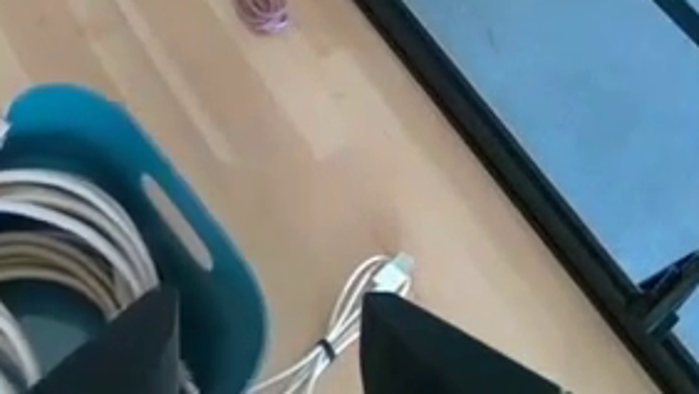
* **farther item, the surface at (472, 206) vs the surface at (149, 239):** surface at (472, 206)
* **foreground pick, the surface at (645, 221) vs the surface at (53, 122):** surface at (53, 122)
* **d(the surface at (355, 162), the surface at (335, 301)) (centimeters):** 10.0
* **the surface at (506, 110) distance to camera (centimeters):** 167.6
* **estimated depth of the surface at (355, 162) (centimeters):** 55.1
* **camera depth of the surface at (335, 301) (centimeters):** 50.5
